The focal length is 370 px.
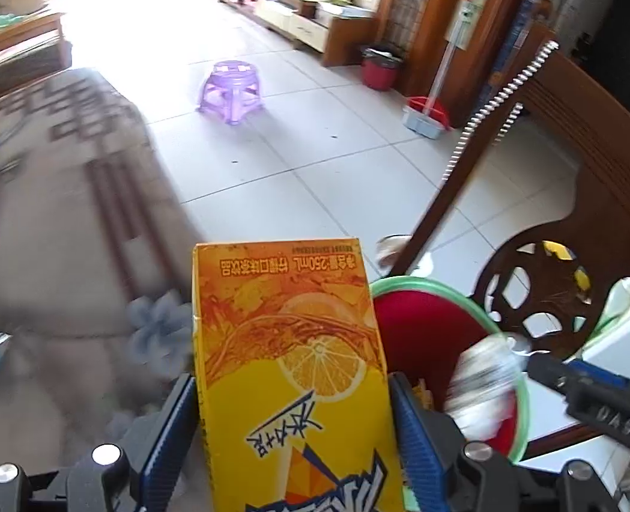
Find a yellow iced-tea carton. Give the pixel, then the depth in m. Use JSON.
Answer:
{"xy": [297, 390], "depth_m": 0.099}

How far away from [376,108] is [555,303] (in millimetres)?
1823

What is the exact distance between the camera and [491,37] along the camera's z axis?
1.55 metres

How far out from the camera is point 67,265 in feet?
0.80

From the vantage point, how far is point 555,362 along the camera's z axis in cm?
18.5

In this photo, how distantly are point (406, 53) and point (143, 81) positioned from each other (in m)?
1.56

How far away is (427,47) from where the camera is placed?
183.1 cm

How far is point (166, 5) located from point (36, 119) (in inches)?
137.50

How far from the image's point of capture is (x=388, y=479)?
91 mm

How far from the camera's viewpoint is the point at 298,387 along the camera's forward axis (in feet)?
0.33

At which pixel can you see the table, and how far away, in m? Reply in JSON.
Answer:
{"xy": [57, 282], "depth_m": 0.235}

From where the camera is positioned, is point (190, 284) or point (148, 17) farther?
point (148, 17)

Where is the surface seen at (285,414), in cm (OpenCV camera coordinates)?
(-0.8, 4.4, 9.5)

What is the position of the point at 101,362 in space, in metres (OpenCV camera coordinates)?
(-0.141, 0.069, 0.209)

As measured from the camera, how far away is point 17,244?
246 millimetres

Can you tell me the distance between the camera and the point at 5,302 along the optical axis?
0.21 metres

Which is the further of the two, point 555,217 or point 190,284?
point 555,217

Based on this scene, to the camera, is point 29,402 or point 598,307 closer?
point 29,402

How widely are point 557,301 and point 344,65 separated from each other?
91.14 inches
